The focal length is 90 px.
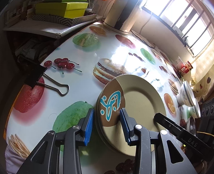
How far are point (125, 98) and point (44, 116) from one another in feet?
0.457

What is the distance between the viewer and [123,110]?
11.3 centimetres

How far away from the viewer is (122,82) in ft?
0.490

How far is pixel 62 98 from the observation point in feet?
0.418

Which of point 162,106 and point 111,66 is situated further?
point 111,66

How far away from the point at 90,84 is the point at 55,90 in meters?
0.067

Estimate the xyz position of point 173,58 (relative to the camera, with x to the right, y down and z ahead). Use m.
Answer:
(0.619, -0.273, 0.587)

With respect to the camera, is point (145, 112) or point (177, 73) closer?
point (145, 112)

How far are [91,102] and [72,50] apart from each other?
140mm

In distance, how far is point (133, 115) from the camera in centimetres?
14.0

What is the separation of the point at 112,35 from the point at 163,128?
35.2cm

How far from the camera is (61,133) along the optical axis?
6.7 centimetres

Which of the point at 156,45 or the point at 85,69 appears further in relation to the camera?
the point at 156,45

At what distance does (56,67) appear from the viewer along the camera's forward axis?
15.1cm

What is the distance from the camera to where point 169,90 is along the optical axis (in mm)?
270

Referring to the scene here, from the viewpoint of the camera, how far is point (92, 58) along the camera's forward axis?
0.644 feet

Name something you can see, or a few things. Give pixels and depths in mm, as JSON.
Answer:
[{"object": "table", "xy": [84, 81], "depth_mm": 159}]

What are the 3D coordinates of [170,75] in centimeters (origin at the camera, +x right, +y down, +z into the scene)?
(33.9, -6.5, 36.2)
